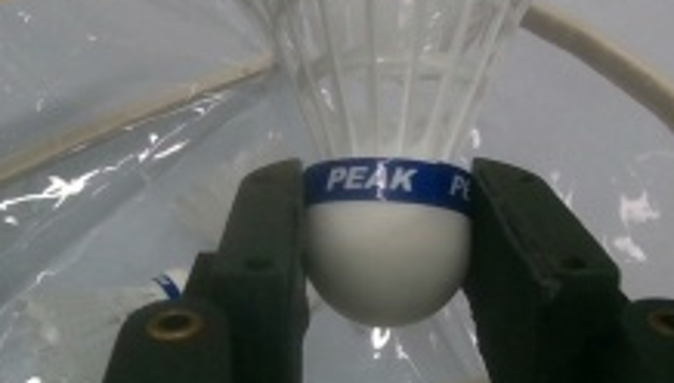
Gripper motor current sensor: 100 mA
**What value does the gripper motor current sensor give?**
100 mA

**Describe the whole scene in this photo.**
Two dark gripper jaws hold a white shuttlecock whose blue band reads PEAK. Behind it is shiny, clear plastic with tan strips running across the view. Another pale item with a blue band, which looks like a second shuttlecock, is at the lower left.

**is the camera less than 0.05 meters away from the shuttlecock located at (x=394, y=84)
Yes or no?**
No

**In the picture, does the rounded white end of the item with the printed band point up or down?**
The rounded white end points down.

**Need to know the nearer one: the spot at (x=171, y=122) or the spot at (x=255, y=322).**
The spot at (x=255, y=322)

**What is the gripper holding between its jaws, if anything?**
The gripper is holding a white shuttlecock with a blue band.

